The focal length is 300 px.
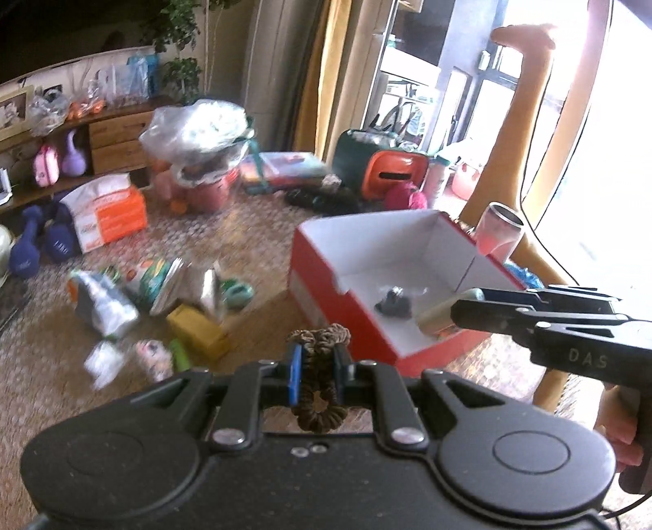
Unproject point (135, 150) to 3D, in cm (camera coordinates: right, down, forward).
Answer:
(-98.1, -68.1, 130.2)

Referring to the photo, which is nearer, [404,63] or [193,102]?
[193,102]

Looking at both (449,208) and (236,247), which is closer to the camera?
(236,247)

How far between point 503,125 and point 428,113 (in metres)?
1.465

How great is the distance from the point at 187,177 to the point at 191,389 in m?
0.501

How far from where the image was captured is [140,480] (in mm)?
41

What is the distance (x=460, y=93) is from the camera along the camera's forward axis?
6.966 feet

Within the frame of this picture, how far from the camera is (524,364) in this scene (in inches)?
15.93

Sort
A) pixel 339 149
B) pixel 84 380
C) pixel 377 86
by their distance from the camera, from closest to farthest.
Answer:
pixel 84 380
pixel 339 149
pixel 377 86

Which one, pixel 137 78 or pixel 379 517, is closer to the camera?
pixel 379 517

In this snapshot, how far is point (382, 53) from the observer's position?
1.295 meters

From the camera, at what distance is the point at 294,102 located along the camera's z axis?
58.01 inches

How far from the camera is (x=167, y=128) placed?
39.4 cm

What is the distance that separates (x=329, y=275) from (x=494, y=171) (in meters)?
0.875

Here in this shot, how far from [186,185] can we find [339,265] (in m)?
0.306

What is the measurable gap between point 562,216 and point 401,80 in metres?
1.624

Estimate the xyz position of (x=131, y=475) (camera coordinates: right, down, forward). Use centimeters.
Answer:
(-3.7, 3.9, 4.1)

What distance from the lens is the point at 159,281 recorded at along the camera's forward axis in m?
0.357

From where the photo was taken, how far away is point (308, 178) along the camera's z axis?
26.11 inches

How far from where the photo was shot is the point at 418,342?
1.317 ft

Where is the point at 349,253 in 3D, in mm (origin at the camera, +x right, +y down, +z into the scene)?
(44, -36, 452)

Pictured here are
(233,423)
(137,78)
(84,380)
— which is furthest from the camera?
(137,78)

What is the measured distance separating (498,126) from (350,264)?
9.016 ft
